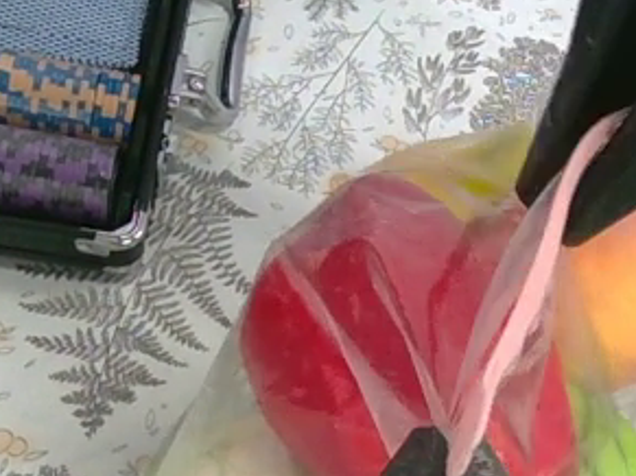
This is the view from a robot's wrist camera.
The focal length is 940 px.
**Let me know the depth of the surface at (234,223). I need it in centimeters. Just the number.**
48.7

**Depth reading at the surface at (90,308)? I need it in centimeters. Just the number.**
44.6

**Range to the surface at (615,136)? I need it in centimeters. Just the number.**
20.2

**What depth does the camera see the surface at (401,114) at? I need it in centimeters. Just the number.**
55.1

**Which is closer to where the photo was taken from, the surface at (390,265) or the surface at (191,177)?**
surface at (390,265)

